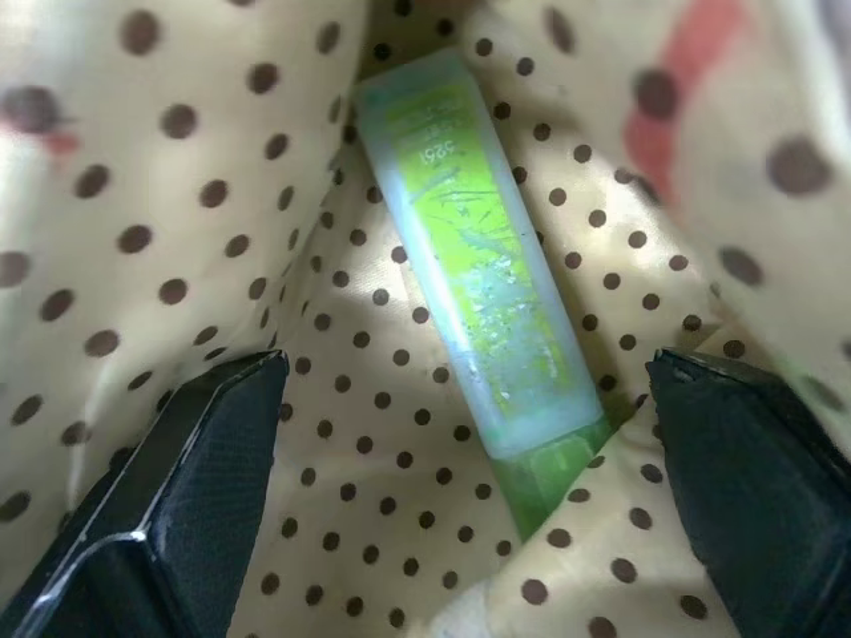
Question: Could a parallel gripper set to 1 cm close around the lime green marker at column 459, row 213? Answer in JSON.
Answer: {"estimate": false}

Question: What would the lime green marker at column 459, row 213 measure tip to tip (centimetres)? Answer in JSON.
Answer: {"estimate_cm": 9.0}

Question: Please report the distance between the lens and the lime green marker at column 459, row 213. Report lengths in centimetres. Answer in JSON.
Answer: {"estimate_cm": 10.5}

